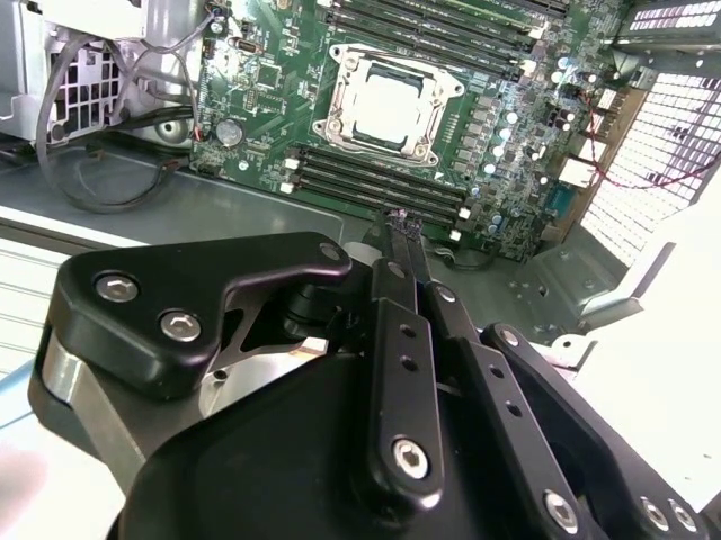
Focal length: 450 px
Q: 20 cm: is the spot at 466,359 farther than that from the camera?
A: nope
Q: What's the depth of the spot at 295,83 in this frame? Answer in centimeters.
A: approximately 33.5 cm
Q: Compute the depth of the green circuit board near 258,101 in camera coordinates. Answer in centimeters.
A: approximately 34.2 cm
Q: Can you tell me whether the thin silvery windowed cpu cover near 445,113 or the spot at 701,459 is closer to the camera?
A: the thin silvery windowed cpu cover near 445,113
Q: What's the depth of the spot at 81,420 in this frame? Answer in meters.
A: approximately 0.074 m
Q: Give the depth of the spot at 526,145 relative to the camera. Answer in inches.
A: approximately 13.7 in
